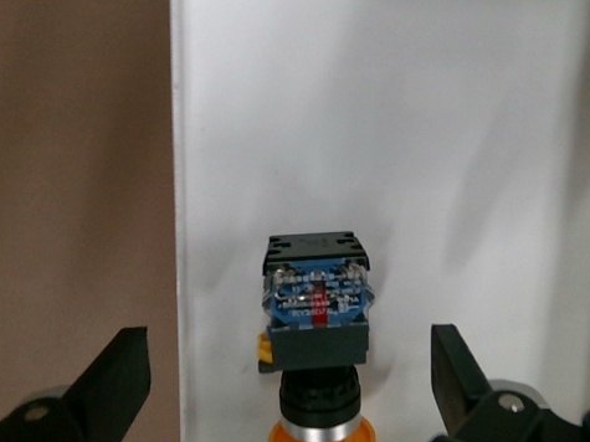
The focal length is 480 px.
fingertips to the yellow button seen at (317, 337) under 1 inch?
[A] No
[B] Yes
B
